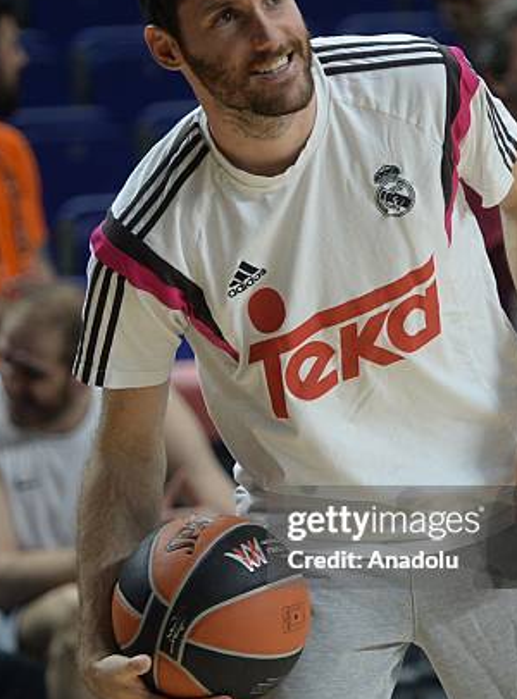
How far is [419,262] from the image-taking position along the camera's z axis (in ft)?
17.5

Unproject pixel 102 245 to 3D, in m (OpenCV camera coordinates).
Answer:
(-0.22, -0.15, 5.36)

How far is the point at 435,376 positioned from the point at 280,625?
17.5 inches

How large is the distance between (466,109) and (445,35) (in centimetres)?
1041

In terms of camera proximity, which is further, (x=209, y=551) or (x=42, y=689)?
(x=42, y=689)

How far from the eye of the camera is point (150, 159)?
5.42m

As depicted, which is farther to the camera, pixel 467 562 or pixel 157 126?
pixel 157 126

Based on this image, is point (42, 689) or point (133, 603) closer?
point (133, 603)

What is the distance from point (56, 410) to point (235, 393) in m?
3.68

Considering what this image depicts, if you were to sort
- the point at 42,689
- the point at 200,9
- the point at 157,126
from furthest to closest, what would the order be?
the point at 157,126
the point at 42,689
the point at 200,9

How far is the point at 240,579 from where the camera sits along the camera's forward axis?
5297 millimetres

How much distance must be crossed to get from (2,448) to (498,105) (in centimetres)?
380

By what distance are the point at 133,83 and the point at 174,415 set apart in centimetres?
718

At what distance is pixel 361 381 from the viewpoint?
17.6 feet

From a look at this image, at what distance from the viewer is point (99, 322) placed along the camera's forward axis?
5.39m

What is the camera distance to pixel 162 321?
17.7 ft

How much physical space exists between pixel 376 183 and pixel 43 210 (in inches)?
363

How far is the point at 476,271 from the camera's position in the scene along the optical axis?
5.55m

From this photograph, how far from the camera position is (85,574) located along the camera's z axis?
5602 mm

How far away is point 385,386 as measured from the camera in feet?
17.7

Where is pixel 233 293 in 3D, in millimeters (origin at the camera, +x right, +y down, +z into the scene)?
(-35, -79, 5295)

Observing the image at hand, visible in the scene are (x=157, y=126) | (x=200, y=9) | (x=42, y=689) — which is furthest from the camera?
(x=157, y=126)
